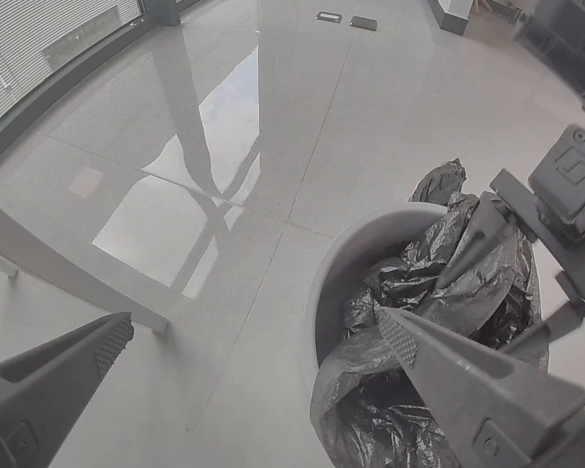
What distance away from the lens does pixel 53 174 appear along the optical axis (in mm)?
497

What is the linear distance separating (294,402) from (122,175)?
0.56 metres

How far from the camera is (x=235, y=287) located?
0.44 metres

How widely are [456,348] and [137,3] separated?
1.48 metres

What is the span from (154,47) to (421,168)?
105.8 cm

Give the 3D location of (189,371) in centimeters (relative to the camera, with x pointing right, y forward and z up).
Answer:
(-14.8, 37.3, -21.5)

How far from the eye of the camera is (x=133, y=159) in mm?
540

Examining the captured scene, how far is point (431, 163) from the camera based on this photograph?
1.973 ft

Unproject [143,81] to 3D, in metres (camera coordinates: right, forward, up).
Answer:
(-0.483, 0.686, 0.491)

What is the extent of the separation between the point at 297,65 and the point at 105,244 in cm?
76.8

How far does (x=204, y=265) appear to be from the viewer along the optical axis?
0.45m

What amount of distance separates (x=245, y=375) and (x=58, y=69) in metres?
1.15

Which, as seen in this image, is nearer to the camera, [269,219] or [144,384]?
[144,384]

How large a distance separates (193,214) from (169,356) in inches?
10.23

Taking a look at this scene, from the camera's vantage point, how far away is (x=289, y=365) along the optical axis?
0.39 metres

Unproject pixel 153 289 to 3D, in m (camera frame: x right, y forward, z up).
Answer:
(-0.233, 0.421, -0.104)

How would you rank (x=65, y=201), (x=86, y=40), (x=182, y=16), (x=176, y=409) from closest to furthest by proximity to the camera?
(x=176, y=409)
(x=65, y=201)
(x=86, y=40)
(x=182, y=16)

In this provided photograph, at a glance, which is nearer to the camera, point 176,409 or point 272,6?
point 176,409

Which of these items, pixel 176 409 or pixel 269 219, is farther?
pixel 269 219

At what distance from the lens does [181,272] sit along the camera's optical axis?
440mm

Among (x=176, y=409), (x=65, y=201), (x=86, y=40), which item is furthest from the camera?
(x=86, y=40)

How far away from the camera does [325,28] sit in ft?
3.04

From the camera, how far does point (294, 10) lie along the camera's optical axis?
40.24 inches
